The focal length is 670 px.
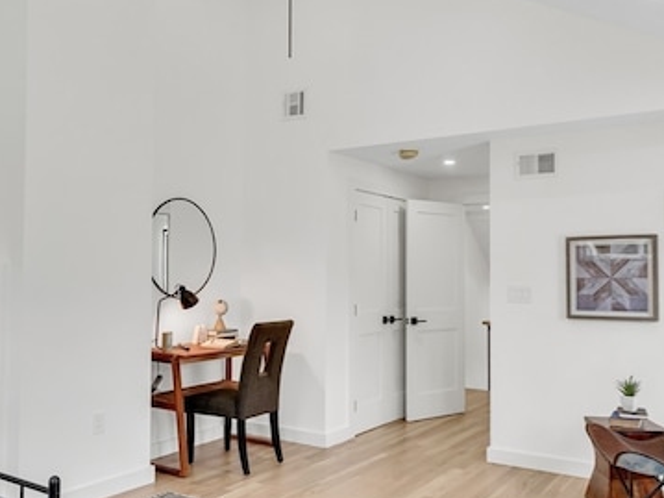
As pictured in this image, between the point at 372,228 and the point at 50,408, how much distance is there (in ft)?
10.3

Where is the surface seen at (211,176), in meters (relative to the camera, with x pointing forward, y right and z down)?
(5.36, -0.96, -0.57)

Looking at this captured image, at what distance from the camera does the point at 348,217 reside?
218 inches

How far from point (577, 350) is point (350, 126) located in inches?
90.9

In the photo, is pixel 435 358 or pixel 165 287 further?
pixel 435 358

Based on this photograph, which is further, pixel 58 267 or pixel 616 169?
pixel 616 169

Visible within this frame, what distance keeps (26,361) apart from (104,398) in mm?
576

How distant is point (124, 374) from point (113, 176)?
1206mm

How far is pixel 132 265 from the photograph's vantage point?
411cm

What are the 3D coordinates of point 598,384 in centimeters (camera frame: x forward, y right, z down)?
(438, 173, 88)

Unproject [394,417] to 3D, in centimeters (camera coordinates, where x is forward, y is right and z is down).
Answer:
(614, 57, 155)

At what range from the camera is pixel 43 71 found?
366 centimetres

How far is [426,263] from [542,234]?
1707 mm

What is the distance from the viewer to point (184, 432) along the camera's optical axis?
4.33 metres

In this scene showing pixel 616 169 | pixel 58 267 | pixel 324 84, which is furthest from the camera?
pixel 324 84

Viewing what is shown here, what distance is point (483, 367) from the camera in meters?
7.81

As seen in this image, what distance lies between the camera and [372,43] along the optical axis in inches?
203

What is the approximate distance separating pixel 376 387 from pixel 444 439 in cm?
78

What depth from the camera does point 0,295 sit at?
356cm

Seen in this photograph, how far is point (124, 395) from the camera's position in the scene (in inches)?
160

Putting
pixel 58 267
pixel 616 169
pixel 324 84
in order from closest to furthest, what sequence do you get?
1. pixel 58 267
2. pixel 616 169
3. pixel 324 84

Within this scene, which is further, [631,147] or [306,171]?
[306,171]

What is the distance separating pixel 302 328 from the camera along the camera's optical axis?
5.33 meters
